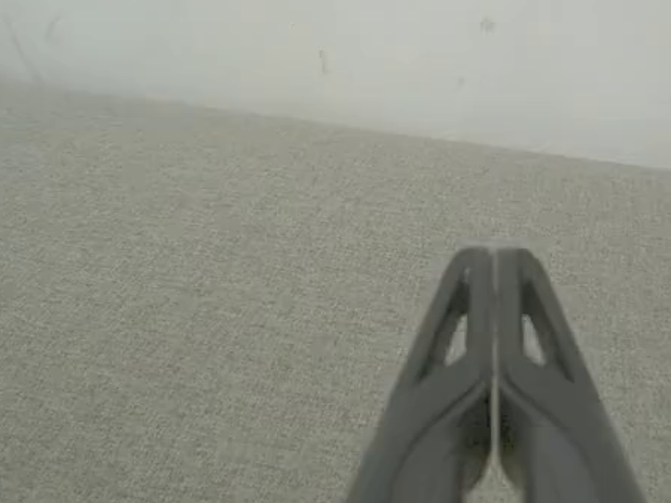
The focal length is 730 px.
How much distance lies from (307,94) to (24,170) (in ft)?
0.762

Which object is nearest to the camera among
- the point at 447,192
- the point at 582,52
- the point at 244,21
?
the point at 447,192

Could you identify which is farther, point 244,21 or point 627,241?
point 244,21

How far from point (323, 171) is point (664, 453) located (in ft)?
0.794

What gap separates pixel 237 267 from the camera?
1.144 feet

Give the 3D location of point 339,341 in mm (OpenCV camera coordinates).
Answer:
(3, 36, 307)

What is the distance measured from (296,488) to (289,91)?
40.1 centimetres

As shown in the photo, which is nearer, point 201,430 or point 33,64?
point 201,430

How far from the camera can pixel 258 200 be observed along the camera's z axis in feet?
1.307

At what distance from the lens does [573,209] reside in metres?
0.386

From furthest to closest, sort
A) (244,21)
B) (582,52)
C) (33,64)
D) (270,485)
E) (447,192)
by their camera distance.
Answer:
(33,64), (244,21), (582,52), (447,192), (270,485)

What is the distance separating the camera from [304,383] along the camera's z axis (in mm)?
291

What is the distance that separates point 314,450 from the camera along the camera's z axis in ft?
0.880

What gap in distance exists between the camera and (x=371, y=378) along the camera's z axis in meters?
0.291

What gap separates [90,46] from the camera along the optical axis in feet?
2.096

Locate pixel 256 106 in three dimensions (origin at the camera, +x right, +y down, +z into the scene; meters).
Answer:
(-0.064, -0.119, 0.621)

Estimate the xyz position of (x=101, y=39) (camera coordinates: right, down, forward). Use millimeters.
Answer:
(-186, -172, 630)

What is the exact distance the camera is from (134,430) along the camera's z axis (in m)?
0.281

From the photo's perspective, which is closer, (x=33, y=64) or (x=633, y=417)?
(x=633, y=417)

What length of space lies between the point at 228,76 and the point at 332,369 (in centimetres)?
37.6

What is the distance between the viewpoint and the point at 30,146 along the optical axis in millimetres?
456

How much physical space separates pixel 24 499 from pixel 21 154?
235mm
